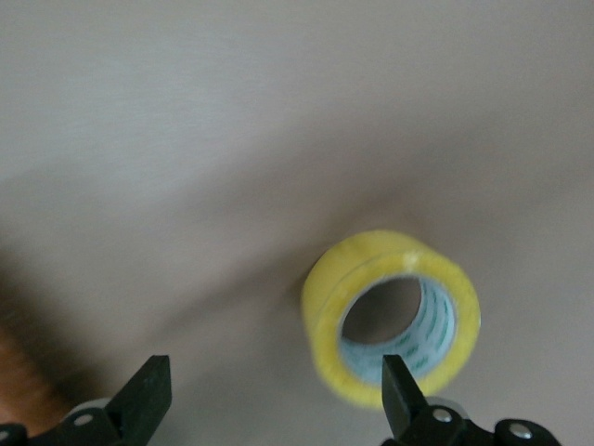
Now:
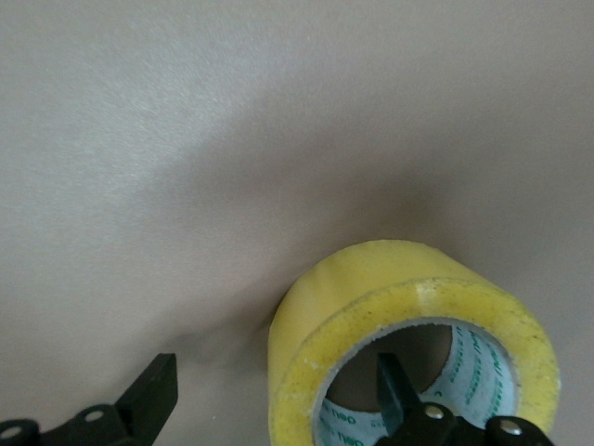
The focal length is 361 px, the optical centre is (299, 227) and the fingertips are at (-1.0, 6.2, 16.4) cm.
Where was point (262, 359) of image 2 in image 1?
[294, 302]
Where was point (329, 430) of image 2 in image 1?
[343, 346]
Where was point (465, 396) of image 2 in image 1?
[426, 334]
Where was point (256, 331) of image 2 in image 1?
[294, 283]
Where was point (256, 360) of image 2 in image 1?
[290, 302]
